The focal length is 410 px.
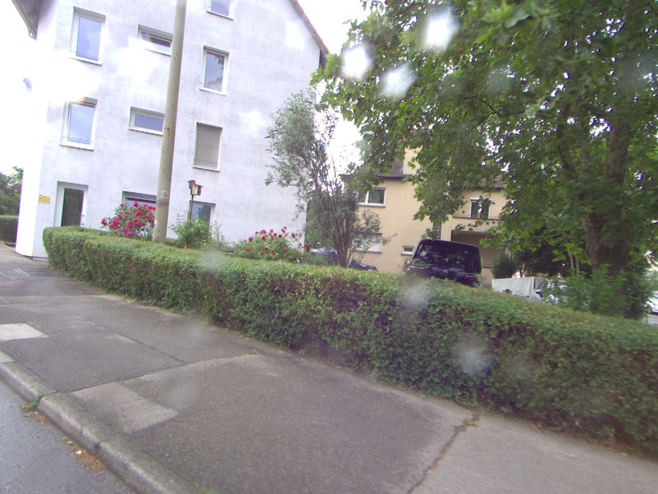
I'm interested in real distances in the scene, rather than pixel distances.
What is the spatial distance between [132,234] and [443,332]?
864 centimetres

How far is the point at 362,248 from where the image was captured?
762cm

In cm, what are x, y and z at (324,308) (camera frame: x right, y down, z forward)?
(-5, 69, 477)

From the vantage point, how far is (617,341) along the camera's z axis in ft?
10.5

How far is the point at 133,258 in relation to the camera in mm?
7527

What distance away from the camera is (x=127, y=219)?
1027 cm

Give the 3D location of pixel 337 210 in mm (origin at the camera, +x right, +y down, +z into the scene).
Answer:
(157, -651, 7659)

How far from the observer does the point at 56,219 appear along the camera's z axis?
13.3 m

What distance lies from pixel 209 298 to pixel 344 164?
3.74 m

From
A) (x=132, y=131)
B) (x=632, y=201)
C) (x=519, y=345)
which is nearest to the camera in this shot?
(x=519, y=345)

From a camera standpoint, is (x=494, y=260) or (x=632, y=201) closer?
(x=632, y=201)

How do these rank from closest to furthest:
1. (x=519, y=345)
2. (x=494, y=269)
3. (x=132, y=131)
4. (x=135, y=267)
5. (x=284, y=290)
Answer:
(x=519, y=345), (x=284, y=290), (x=135, y=267), (x=132, y=131), (x=494, y=269)

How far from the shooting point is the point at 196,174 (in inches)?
578

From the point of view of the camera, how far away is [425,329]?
13.1ft

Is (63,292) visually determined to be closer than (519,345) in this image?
No

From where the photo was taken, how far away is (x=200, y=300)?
21.9ft

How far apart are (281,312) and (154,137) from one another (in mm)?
11269

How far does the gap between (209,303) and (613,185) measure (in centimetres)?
726

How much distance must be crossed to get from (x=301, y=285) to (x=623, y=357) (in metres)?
3.37

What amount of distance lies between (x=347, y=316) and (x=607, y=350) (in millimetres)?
2436

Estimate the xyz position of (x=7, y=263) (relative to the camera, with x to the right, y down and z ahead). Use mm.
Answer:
(-8761, 450, 11263)

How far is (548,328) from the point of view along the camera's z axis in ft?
11.1
